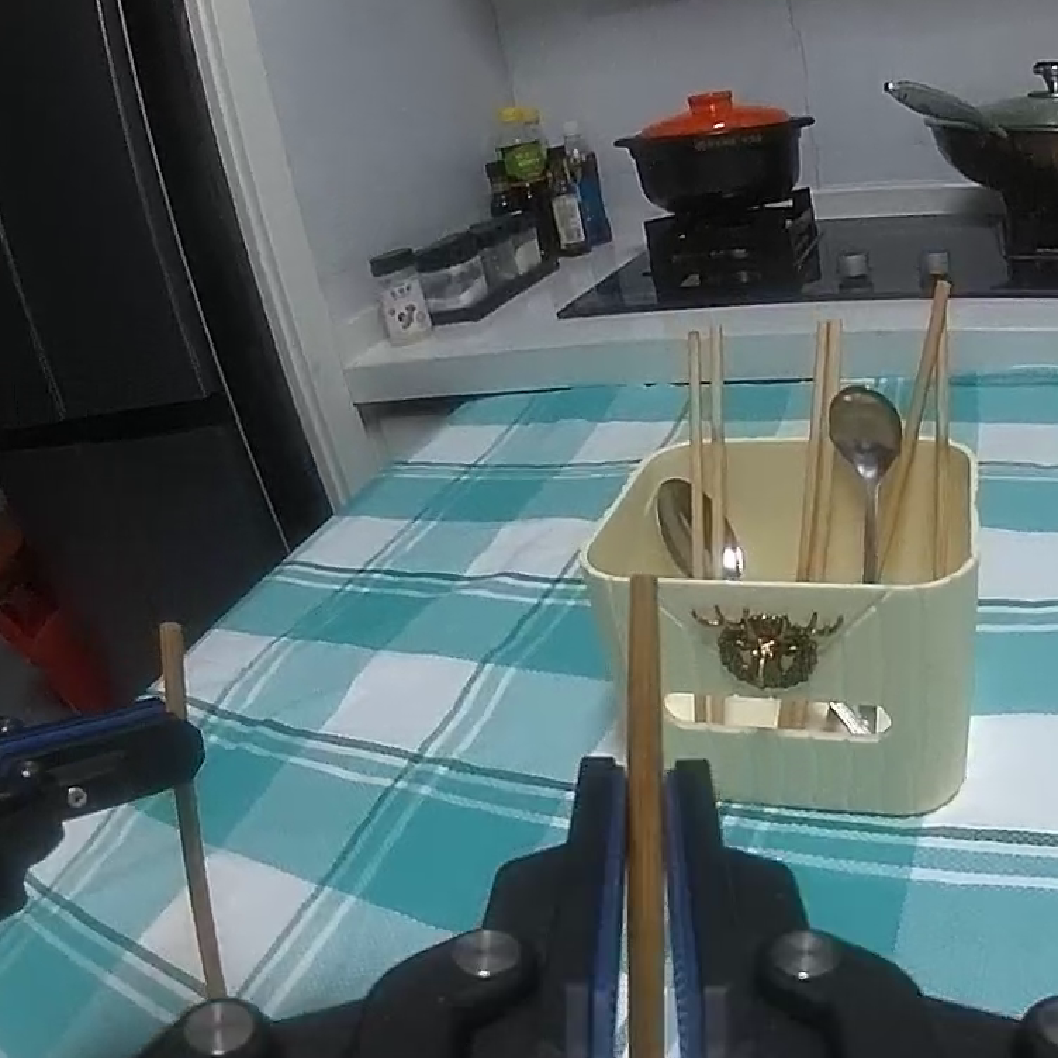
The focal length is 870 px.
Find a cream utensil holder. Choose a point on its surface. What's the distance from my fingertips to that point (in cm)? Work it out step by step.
Where the fingertips would meet: pixel (646, 791), depth ≈ 12.9 cm
Cream utensil holder: pixel (891, 643), depth ≈ 31.3 cm
Ahead = object depth - fingertip depth = 31.3 - 12.9 = 18.4 cm
Right of the fingertips ≈ 9.3 cm
Down from the fingertips ≈ -0.3 cm
Straight-line distance = √(ahead² + right² + down²) = √(18.4² + 9.3² + (-0.3)²) = 20.6 cm
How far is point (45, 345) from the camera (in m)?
1.107
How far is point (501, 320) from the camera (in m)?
1.012
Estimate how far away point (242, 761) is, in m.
0.472
